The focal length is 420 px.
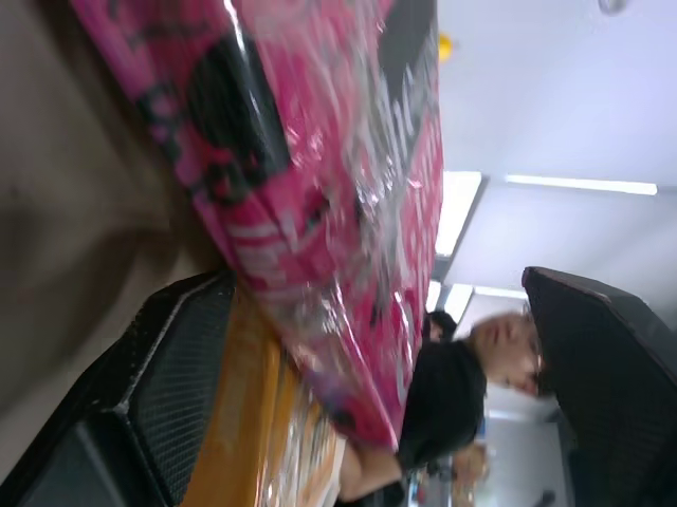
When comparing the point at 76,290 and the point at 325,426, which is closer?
the point at 76,290

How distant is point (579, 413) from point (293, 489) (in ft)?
0.284

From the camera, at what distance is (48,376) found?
7.8cm

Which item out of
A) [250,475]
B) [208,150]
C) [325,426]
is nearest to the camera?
[208,150]

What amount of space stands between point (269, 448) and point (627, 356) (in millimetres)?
82

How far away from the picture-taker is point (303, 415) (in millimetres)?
129

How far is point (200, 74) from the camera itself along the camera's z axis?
2.37 inches

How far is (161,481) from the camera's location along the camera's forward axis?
64 millimetres

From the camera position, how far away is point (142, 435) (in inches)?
2.30

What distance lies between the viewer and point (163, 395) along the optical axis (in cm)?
6.4

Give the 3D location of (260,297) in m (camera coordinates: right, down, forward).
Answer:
(-0.017, 0.009, 0.092)

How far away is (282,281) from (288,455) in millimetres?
63

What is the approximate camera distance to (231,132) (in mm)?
64

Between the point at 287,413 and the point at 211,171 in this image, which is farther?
the point at 287,413

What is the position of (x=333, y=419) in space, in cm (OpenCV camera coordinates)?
(-0.1, 5.4, 13.6)

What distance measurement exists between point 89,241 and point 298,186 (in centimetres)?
4.4

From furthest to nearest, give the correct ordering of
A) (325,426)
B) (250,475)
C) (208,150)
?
1. (325,426)
2. (250,475)
3. (208,150)

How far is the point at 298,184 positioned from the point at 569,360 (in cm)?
6.4

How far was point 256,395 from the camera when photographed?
0.106 metres

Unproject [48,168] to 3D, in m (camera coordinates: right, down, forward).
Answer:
(-0.050, -0.015, 0.071)

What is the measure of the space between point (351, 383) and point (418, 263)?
62mm

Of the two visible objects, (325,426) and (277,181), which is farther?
(325,426)

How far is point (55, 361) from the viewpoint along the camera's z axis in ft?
0.259
